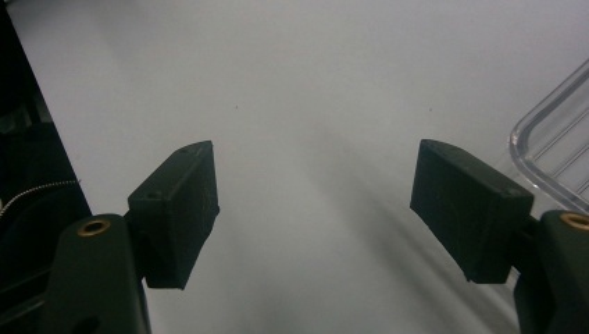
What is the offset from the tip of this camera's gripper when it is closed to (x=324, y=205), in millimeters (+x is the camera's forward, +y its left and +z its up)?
(39, -6, -13)

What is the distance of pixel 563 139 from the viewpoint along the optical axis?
132mm

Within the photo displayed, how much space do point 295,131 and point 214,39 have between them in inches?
4.04

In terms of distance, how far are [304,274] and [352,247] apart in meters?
0.03

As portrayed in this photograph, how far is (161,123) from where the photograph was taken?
0.660 feet

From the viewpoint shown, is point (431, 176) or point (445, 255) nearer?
point (431, 176)

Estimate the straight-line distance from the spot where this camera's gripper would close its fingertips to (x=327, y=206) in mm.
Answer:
41

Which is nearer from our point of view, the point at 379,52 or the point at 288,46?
the point at 379,52

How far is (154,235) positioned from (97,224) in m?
0.01

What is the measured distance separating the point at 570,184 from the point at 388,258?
8.1 centimetres

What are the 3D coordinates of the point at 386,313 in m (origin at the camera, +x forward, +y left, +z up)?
(0.127, -0.039, -0.062)

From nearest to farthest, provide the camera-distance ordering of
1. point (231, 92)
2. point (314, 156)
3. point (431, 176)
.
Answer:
point (431, 176) → point (314, 156) → point (231, 92)

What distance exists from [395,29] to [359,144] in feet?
0.25

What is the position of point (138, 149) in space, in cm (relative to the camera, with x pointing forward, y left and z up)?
(19.8, 10.3, 1.1)

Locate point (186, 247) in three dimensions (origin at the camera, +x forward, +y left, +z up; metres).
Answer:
(0.079, 0.028, -0.021)

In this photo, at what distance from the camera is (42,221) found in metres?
0.20

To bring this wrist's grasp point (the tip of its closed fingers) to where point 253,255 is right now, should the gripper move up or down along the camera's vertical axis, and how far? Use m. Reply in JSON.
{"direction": "down", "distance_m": 0.038}

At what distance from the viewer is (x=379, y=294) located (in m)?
0.13

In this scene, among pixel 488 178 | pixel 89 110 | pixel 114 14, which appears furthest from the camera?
pixel 114 14

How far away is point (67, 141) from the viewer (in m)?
0.22

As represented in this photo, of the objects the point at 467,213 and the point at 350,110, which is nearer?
the point at 467,213

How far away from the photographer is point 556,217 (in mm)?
65

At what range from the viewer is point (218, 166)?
0.18 meters

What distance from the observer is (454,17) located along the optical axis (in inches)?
6.71

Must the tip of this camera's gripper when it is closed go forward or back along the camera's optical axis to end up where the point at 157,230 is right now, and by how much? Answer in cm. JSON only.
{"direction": "back", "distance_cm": 4.1}

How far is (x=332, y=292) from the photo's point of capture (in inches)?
5.32

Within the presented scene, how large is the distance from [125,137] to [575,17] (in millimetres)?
268
